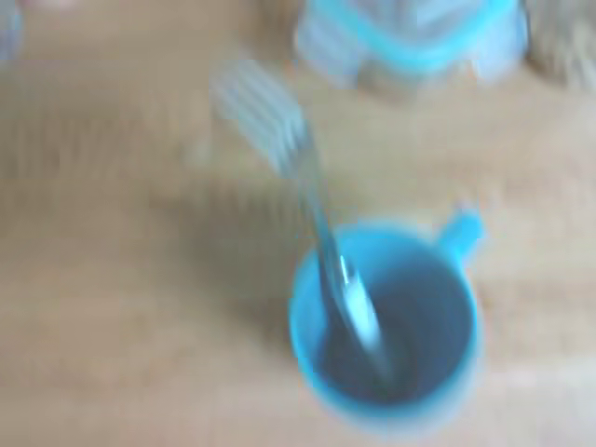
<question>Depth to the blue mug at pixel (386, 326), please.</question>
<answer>331mm</answer>
